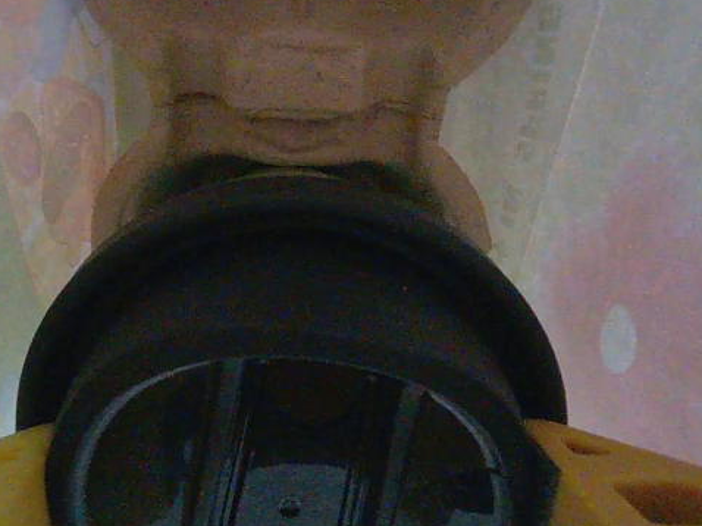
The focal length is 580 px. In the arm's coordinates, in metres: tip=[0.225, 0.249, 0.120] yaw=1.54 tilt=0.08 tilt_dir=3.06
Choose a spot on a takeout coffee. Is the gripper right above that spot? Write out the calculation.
Takeout coffee: at (291, 441)
Going straight down, the gripper lands at: (293, 456)
Offset right in the image ≈ 0.001 m
Offset up in the image ≈ 0.013 m
Image right, in the arm's axes = (cos(yaw), sin(yaw)) = (cos(1.54), sin(1.54)) = (0.031, 1.000)
Image up, in the arm's axes = (-sin(yaw), cos(yaw)) = (-1.000, 0.031)
Move = offset right × image right + offset up × image up = 0.001 × (0.031, 1.000) + 0.013 × (-1.000, 0.031) = (-0.013, 0.001) m
Goal = tip + move = (0.225, 0.249) + (-0.013, 0.001) = (0.212, 0.250) m
Length of the move = √((-0.013)² + 0.001²) = 0.013 m
Lined up (within 0.02 m)? 0.013 < 0.02, so yes
